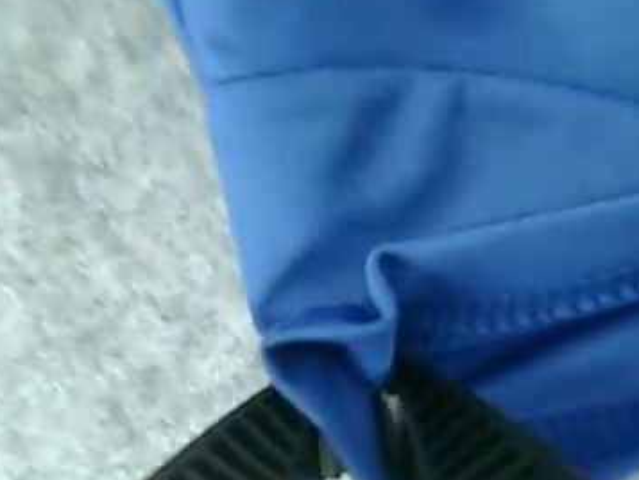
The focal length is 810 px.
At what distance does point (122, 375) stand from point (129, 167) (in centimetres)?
5.4

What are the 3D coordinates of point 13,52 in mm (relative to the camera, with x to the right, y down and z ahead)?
(-59, -36, 166)

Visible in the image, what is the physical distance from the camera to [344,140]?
0.155 m

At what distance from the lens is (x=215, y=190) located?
0.177 m

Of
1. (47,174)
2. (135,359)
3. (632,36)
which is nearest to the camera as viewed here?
(632,36)

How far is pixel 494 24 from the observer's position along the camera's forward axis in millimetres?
150

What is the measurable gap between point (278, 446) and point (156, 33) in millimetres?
91

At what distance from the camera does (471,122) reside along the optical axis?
15.5 centimetres

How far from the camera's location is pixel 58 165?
0.176 meters

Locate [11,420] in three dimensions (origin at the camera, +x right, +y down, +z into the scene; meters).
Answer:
(-0.074, 0.044, 0.208)

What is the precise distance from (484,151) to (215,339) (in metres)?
0.080

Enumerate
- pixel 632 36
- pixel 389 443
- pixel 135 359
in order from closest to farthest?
pixel 389 443 < pixel 632 36 < pixel 135 359

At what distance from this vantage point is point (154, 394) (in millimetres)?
203

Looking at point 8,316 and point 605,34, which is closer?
point 605,34

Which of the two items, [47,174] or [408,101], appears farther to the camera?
[47,174]

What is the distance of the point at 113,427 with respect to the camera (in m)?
0.208

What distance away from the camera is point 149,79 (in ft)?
0.549

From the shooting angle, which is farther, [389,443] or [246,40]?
[246,40]

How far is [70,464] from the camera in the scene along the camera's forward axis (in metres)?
0.214

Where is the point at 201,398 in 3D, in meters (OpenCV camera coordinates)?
(-0.029, 0.039, 0.203)

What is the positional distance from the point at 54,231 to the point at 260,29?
0.224 ft
